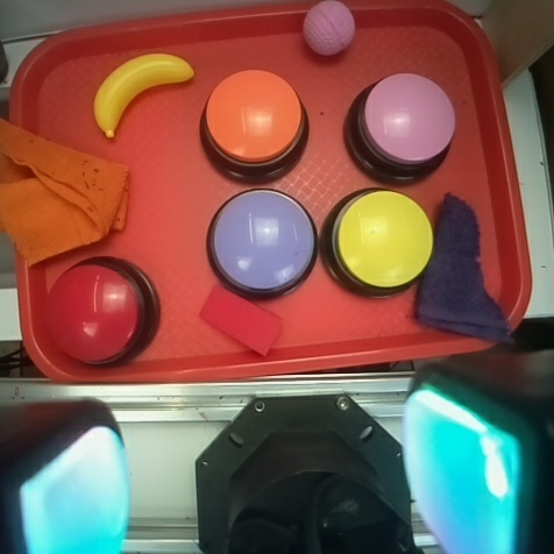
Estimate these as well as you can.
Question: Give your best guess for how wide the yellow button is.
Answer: 7.2 centimetres.

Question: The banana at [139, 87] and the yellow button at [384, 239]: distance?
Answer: 22.5 centimetres.

